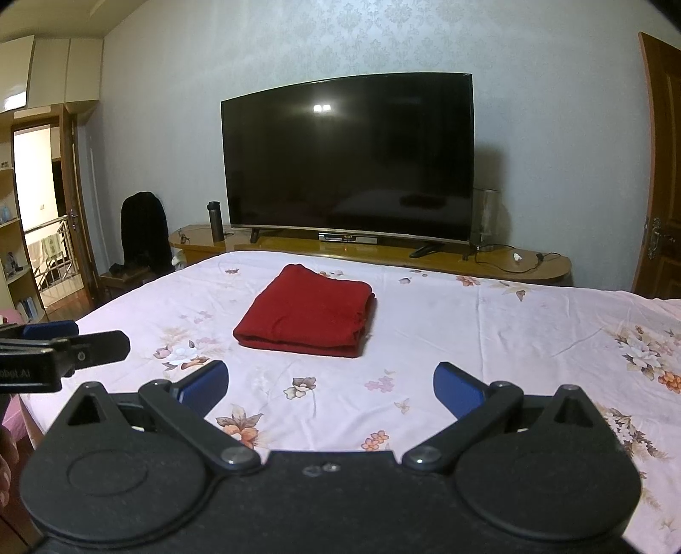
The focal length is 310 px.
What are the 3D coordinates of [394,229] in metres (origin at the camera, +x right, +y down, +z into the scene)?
(0.275, -0.267, 1.333)

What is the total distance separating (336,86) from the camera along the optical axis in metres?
1.14

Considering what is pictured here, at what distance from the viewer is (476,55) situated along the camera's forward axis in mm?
1064

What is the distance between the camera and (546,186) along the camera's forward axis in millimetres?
1198

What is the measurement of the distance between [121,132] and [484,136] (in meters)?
2.81

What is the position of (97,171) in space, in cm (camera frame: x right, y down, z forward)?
(-241.6, -122.5, 238.7)

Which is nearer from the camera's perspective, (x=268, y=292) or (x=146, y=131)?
(x=268, y=292)

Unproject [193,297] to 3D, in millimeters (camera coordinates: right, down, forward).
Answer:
(-335, 18, 705)

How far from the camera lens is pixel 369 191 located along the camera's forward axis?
130.5 centimetres

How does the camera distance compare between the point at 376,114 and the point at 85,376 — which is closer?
the point at 85,376

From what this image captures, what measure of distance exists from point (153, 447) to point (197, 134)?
2.24 m

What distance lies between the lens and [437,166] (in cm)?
114.7

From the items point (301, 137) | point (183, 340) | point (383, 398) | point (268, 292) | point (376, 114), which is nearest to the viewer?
point (383, 398)

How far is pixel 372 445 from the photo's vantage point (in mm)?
338

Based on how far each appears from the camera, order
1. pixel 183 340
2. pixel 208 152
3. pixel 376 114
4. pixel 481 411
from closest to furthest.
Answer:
1. pixel 481 411
2. pixel 183 340
3. pixel 376 114
4. pixel 208 152

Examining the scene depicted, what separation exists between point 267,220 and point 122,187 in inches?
73.53

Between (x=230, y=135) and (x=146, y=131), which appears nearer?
(x=230, y=135)

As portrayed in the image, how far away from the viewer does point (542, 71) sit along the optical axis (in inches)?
37.62

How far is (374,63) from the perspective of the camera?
1.27 metres

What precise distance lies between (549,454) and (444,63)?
1650mm

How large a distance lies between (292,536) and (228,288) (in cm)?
76.9

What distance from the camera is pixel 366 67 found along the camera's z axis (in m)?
1.29

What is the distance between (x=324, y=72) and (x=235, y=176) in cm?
74.6
